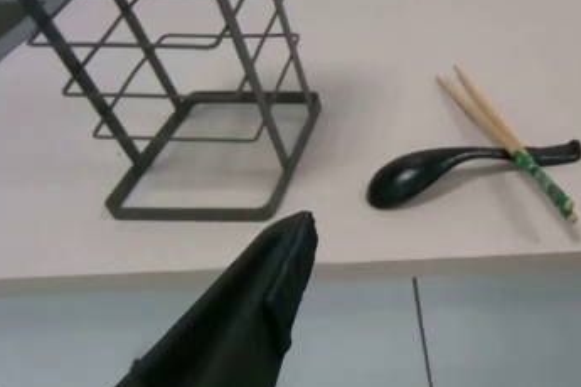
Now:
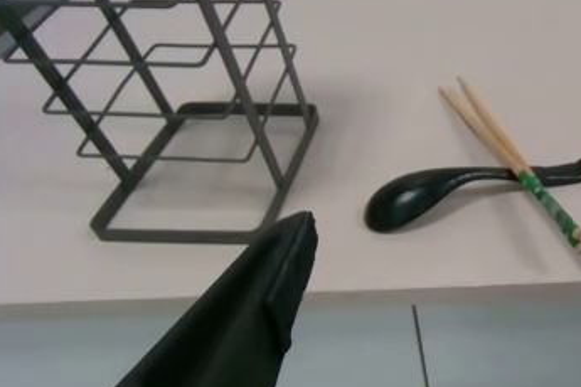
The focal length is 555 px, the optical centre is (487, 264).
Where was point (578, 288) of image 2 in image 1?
[572, 258]
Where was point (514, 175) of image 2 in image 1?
[509, 155]
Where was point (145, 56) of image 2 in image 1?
[156, 44]
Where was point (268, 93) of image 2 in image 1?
[273, 81]
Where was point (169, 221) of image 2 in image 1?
[180, 200]
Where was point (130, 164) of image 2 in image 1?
[142, 146]
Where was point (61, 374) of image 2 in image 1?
[75, 351]
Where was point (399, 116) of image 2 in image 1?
[399, 103]
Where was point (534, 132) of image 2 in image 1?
[528, 116]
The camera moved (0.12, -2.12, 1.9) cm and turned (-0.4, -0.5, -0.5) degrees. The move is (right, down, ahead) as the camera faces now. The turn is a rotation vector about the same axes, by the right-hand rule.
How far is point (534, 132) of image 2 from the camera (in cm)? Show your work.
Match in image 1: (528, 116)
Lens distortion: small
With the camera's turn undone = (528, 116) rotated by (0.4, 0.5, 0.5) degrees = (534, 112)
Disparity in y = 112 − 132 = -20 px
Pixels from centre = 112 − 264 = -152 px
Depth = (focal length × move down − pixels from centre × move ahead) / disparity = (555 × (-2.12) − (-152) × 1.9) / (-20) = (-1176.6 − (-288.8)) / (-20) = -887.8 / (-20) = 44.4 cm
